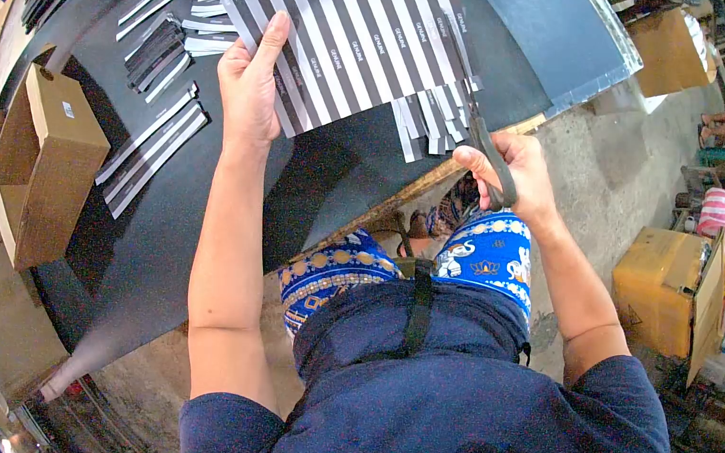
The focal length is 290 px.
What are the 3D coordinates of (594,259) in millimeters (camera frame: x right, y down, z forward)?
(1247, 204, 1204)

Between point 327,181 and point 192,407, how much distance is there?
0.886 ft

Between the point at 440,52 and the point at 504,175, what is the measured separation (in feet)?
0.393

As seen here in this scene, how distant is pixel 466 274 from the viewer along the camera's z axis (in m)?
0.423

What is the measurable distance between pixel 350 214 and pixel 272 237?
0.093m

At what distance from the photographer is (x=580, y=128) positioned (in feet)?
3.596

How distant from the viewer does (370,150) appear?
31.6 cm

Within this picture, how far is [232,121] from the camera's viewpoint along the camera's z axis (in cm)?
21.7

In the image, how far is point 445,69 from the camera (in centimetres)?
21.7

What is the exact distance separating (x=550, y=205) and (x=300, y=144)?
0.268 m

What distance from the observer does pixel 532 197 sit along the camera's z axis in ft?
0.757

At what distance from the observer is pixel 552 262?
0.260m

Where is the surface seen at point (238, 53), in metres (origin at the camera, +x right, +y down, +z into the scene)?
(-0.110, -0.147, 0.203)

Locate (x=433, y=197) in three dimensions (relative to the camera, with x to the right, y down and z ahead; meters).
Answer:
(0.267, -0.109, 1.066)

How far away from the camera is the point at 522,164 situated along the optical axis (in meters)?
0.232

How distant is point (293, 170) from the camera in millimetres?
313
